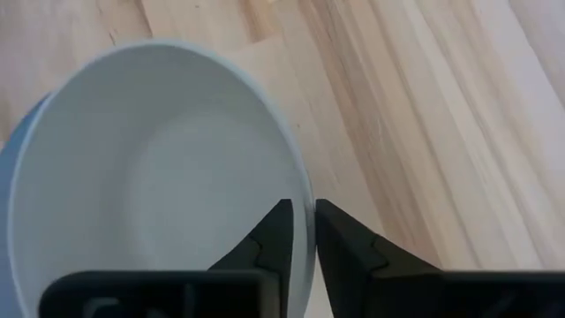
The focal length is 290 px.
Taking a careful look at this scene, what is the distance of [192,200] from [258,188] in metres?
0.048

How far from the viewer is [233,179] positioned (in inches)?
7.20

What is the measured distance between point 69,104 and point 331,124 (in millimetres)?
162

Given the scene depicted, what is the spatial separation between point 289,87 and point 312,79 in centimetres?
1.8

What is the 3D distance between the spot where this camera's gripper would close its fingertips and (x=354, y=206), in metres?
0.101

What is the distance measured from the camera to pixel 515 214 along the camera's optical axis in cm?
19.3

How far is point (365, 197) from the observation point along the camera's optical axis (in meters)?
0.201

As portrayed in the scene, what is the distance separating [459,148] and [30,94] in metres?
0.328

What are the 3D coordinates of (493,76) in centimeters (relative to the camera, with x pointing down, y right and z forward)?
(-6.0, 15.2, 20.1)

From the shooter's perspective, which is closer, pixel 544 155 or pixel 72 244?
pixel 72 244

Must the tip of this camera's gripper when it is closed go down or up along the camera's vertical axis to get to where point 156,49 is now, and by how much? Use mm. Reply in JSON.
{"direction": "up", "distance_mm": 76}

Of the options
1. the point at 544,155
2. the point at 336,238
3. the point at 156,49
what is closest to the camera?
the point at 336,238

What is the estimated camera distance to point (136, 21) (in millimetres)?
225

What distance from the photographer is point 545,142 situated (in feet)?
0.641

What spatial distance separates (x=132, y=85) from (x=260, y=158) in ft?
0.279

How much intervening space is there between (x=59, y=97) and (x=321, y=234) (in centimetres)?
16.0

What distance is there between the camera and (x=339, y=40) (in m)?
0.212

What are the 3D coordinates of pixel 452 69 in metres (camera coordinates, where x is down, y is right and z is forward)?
(-0.066, 0.123, 0.204)

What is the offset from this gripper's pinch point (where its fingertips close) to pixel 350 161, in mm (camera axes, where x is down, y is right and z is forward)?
(-18, 39, 94)

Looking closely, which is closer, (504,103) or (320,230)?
(320,230)

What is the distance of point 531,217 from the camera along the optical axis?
19.2 centimetres

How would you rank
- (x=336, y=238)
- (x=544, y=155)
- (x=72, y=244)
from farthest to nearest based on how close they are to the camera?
(x=544, y=155)
(x=72, y=244)
(x=336, y=238)

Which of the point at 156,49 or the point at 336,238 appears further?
the point at 156,49

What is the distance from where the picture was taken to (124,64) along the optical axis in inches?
6.11

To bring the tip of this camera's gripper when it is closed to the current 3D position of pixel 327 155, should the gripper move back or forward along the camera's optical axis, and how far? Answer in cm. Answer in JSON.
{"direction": "forward", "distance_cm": 9.6}

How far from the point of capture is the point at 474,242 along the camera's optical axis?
19.3 centimetres

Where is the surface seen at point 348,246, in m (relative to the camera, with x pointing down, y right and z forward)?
(0.021, 0.017, 0.070)
